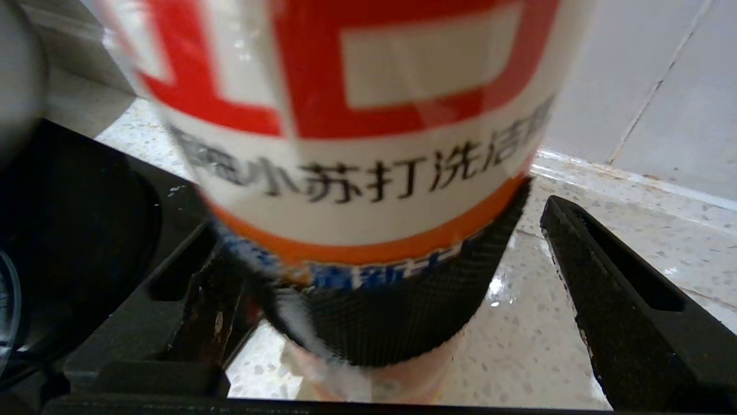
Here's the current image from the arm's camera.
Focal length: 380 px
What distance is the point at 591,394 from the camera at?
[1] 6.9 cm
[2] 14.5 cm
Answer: 2
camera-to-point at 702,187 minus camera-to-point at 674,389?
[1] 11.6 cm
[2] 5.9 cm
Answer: 1
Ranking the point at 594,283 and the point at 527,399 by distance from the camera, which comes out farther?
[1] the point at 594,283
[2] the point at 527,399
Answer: 2
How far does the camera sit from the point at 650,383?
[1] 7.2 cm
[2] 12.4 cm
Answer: 1
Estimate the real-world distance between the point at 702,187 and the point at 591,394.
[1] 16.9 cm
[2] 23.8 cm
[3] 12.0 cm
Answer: 3
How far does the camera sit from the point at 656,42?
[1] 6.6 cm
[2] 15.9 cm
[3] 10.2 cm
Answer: 2
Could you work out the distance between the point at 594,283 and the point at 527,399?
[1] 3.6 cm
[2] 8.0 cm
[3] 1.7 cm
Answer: 2
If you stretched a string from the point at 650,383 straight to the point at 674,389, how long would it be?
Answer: 0.6 cm
